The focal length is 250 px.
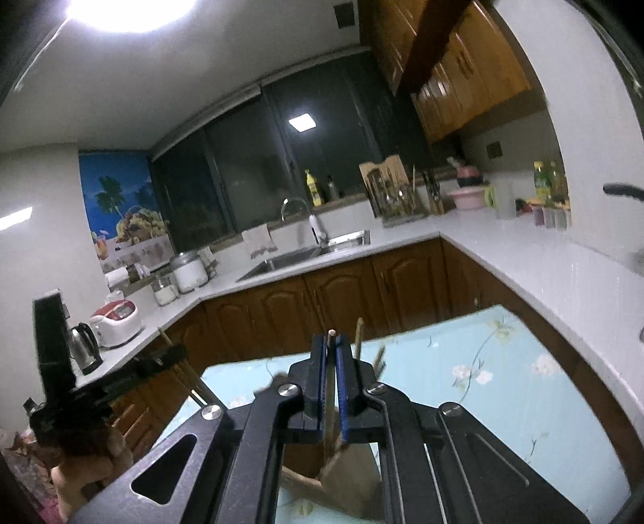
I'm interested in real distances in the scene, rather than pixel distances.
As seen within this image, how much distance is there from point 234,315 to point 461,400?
135.9 centimetres

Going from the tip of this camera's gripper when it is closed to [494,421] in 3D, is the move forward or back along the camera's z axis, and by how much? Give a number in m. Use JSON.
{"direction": "forward", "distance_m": 0.107}

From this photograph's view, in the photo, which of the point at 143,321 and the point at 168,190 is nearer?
the point at 143,321

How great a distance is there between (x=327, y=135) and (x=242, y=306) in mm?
1366

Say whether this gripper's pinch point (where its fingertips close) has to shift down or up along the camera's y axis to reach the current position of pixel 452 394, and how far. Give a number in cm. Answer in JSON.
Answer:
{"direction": "down", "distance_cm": 14.6}

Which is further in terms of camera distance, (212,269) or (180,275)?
(212,269)

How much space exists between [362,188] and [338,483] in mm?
1763

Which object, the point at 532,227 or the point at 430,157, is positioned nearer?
the point at 532,227

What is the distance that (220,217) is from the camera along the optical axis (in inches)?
78.56

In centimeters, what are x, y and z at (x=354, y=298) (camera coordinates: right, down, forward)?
(14.1, 11.4, 126.9)

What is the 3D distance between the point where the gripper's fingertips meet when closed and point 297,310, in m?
1.230

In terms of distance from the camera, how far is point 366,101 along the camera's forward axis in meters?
1.520

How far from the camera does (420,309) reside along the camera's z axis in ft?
4.067

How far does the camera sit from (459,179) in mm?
1317

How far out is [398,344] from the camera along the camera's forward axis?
0.487 metres

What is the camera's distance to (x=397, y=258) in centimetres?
116.7

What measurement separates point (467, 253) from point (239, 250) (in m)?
1.654

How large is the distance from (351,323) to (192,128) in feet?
7.047

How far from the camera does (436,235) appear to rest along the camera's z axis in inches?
42.92

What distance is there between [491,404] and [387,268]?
952mm

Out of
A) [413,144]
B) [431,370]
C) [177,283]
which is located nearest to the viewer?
[431,370]

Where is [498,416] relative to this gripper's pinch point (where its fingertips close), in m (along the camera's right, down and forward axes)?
(0.236, 0.156, 0.112)

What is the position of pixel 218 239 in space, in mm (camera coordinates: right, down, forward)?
(-965, -333, 2044)

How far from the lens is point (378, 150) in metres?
1.616

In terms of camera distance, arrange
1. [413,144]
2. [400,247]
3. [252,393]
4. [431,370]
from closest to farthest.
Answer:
1. [431,370]
2. [252,393]
3. [400,247]
4. [413,144]

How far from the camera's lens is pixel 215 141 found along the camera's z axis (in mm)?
1800

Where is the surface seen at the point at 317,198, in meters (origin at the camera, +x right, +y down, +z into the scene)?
(-0.066, -0.541, 1.664)
